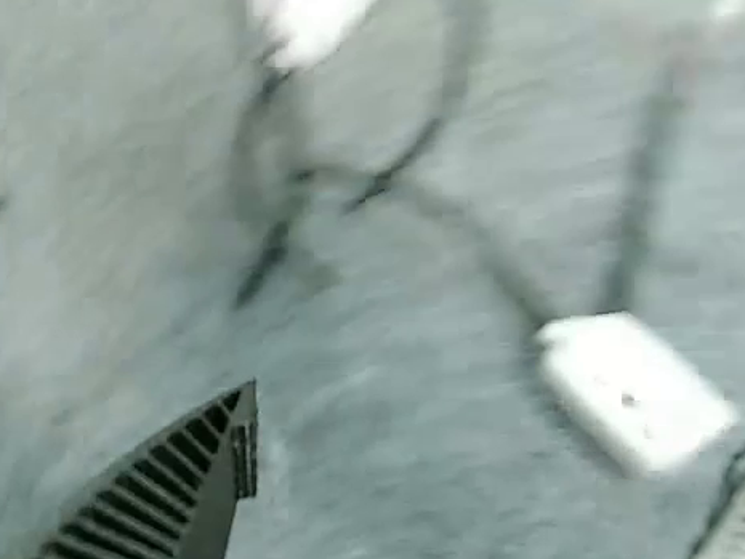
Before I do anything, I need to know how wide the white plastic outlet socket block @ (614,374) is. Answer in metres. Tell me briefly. Just about 0.04 m.
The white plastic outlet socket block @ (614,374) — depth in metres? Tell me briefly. Maybe 0.24 m.
